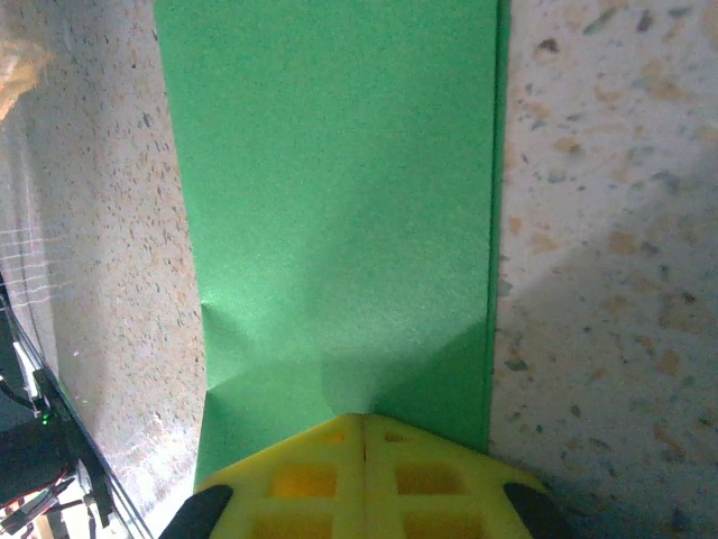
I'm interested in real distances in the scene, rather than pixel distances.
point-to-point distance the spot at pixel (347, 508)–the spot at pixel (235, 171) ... 7.7 cm.
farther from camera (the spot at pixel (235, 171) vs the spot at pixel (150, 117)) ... The spot at pixel (150, 117).
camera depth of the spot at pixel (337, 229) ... 8.4 cm.
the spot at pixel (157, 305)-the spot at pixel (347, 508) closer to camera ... The spot at pixel (347, 508).
